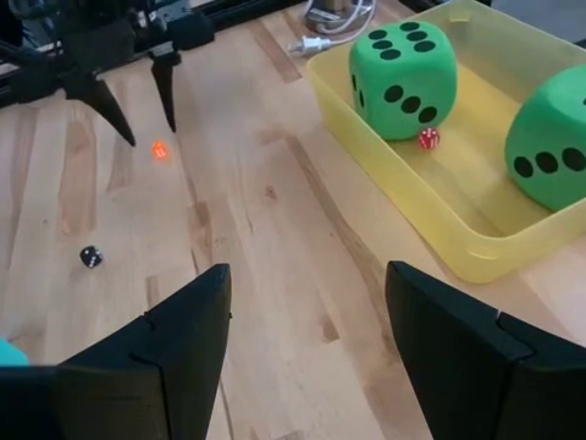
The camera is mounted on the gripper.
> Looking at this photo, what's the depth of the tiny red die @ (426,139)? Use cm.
37
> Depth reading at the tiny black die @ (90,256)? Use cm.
35
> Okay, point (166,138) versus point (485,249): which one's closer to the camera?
point (485,249)
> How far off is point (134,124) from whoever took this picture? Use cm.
49
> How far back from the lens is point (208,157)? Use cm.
42
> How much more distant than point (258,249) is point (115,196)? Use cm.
7
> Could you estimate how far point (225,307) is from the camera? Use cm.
9
